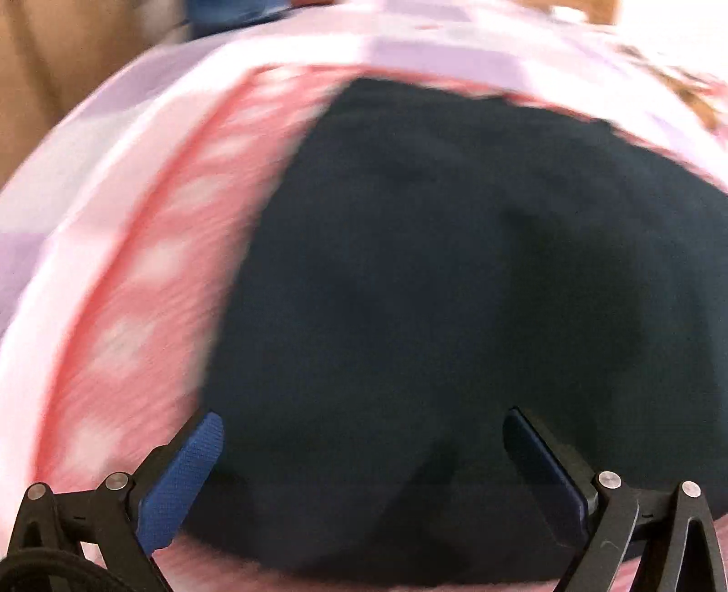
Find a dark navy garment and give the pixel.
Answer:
[432,296]

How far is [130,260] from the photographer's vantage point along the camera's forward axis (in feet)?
0.513

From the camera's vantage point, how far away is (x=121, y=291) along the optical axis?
0.146 meters

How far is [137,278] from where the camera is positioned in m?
0.151

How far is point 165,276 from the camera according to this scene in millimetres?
150

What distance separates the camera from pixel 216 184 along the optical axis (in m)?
0.182

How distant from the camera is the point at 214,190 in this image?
0.179 metres
